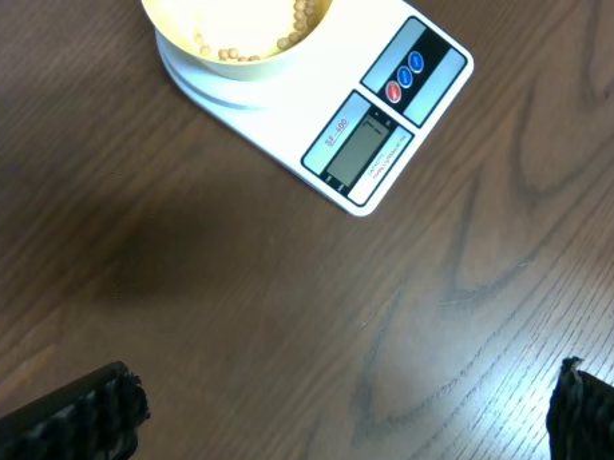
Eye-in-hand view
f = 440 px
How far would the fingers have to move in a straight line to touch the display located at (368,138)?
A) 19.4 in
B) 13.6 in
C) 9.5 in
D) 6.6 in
C
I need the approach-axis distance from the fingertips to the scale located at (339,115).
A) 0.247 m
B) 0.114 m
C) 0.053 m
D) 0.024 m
A
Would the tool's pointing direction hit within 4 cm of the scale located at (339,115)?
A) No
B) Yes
B
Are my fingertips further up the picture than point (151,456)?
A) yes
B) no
A
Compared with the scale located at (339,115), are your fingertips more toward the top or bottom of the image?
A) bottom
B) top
A
